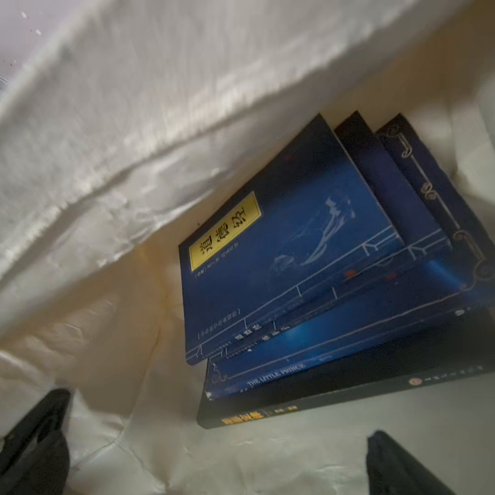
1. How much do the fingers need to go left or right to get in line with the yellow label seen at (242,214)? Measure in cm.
right by 2.1 cm
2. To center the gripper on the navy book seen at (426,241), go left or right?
right
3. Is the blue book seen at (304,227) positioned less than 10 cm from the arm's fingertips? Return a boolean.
false
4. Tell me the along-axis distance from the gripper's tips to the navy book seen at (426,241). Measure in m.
approximately 0.107 m
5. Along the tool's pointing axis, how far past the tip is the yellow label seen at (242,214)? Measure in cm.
approximately 21.7 cm
